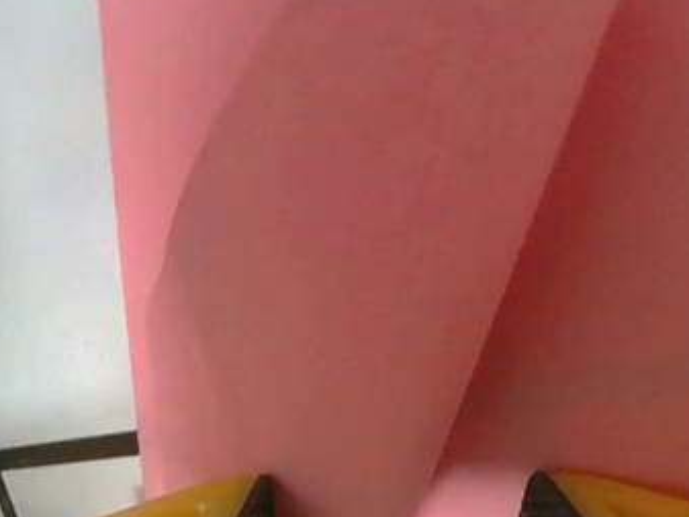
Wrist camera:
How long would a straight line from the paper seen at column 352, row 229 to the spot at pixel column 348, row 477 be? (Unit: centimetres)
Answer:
~3.3cm.
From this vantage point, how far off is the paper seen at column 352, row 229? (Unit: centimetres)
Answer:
~9.5cm.
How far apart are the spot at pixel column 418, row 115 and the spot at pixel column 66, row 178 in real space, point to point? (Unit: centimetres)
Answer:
~5.6cm.
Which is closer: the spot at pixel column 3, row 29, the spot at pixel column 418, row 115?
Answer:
The spot at pixel column 418, row 115.
